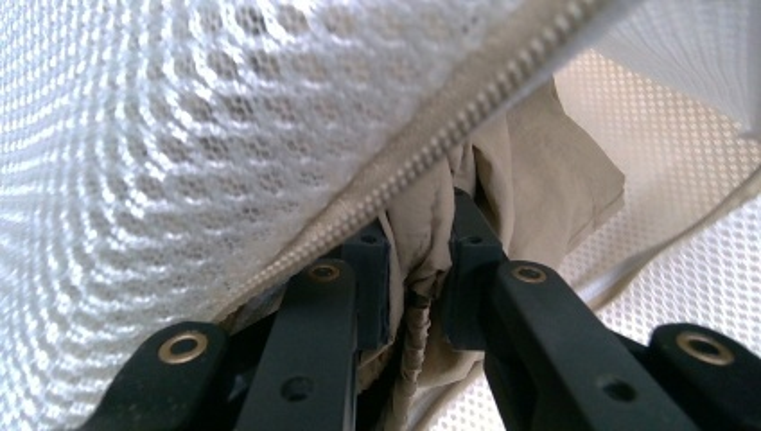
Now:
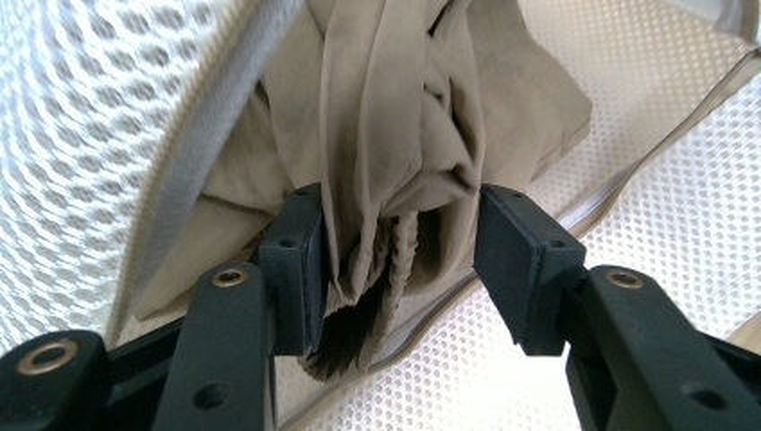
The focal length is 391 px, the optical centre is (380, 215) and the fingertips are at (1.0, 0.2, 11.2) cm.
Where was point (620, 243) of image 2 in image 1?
[629, 326]
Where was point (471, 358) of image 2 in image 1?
out of view
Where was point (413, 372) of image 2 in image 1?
out of view
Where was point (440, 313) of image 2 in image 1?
[448, 398]
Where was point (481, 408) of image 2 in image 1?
out of view
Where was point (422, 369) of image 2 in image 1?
out of view
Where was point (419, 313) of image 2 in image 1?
[430, 400]
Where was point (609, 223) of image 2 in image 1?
[619, 305]
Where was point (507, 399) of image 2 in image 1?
out of view
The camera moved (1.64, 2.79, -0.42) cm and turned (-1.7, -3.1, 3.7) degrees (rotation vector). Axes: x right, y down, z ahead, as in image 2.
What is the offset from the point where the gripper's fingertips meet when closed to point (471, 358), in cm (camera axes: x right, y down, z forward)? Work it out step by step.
Same point in image 1: out of view, so can't triangulate
Estimated depth ≈ 16.3 cm
Right of the camera = (x − centre x) × depth ÷ focal length = (471 − 380) × 16.3 ÷ 391 = 3.8 cm
Down from the camera = (y − centre y) × depth ÷ focal length = (358 − 215) × 16.3 ÷ 391 = 6.0 cm
Offset = (right, down, depth) − fingertips = (3.8, 6.0, 16.3) − (1.0, 0.2, 11.2) = (2.8, 5.8, 5.1) cm
Would the fingertips close on that exact spot? no
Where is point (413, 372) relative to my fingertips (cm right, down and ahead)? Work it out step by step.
Same point in image 1: out of view, so can't triangulate
Estimated depth ≈ 15.9 cm
Right of the camera = (x − centre x) × depth ÷ focal length = (413 − 380) × 15.9 ÷ 391 = 1.3 cm
Down from the camera = (y − centre y) × depth ÷ focal length = (372 − 215) × 15.9 ÷ 391 = 6.4 cm
Offset = (right, down, depth) − fingertips = (1.3, 6.4, 15.9) − (1.0, 0.2, 11.2) = (0.3, 6.2, 4.7) cm
Would the fingertips close on that exact spot? no
